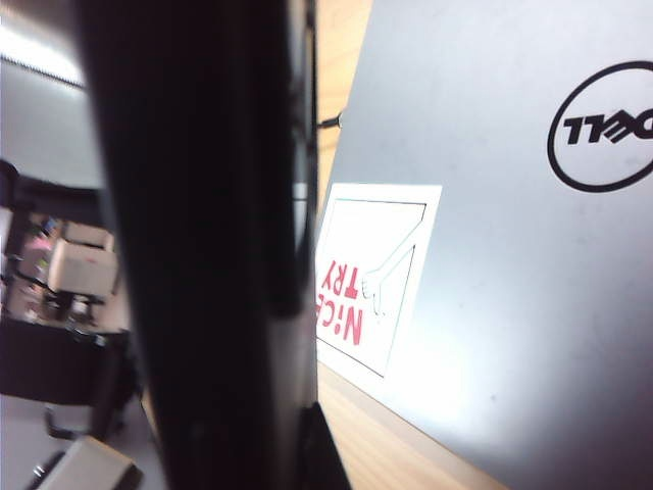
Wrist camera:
> Give me the range from the camera to the spot at (48, 195). Use inches.
Roughly 48.1 inches
> Judging from the image, how far is the spot at (60, 352) from the spot at (59, 306)? Use inches.
Roughly 79.8 inches
> What's the distance to the spot at (302, 450) from the camera position? Use inches.
Roughly 3.1 inches
> Depth-wise, how much farther is the spot at (387, 452) than the spot at (552, 445)? Use inches.
Roughly 3.3 inches
> the depth at the spot at (59, 306)? Use inches.
Roughly 165.8 inches
> Which of these two is further from the camera: the spot at (60, 352), the spot at (529, 464)?
The spot at (60, 352)
> Please compute the straight-line distance between the spot at (529, 464) and the spot at (387, 452). Use inches.
Roughly 3.5 inches
